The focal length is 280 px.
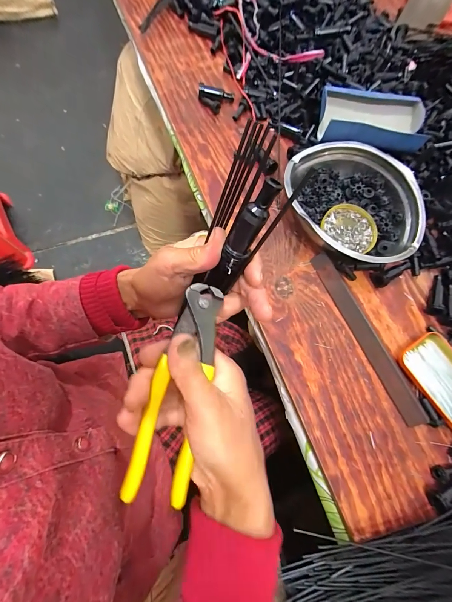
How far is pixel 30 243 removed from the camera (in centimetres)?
127.7

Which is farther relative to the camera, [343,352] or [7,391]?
[343,352]

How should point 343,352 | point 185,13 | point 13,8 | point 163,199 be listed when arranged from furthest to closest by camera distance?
point 13,8 > point 163,199 > point 185,13 > point 343,352

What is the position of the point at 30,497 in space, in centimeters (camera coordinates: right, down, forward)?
(-12.0, 12.0, 17.5)

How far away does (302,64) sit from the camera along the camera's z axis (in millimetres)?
531

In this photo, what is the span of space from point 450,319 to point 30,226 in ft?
5.063

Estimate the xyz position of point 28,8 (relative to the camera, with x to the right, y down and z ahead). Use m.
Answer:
(-1.236, -1.833, 1.783)

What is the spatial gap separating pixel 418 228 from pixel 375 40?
516 mm

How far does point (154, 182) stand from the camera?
3.165 ft

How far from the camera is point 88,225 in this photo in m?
1.333

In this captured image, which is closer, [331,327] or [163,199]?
[331,327]

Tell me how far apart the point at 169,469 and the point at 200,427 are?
0.321 meters

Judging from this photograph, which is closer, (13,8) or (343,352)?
(343,352)

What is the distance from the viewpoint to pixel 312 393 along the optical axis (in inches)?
15.04

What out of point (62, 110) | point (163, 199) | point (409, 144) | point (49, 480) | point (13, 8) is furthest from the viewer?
point (13, 8)

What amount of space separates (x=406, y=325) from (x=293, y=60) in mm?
526

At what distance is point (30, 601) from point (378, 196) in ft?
1.864

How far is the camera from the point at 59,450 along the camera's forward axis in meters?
0.214

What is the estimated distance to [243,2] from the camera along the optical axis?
582 mm

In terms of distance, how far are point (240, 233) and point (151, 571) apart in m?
0.446

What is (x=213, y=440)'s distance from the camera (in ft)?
0.610

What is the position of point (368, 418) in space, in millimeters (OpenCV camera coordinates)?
(191, 158, 382)

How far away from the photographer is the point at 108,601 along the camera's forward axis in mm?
191
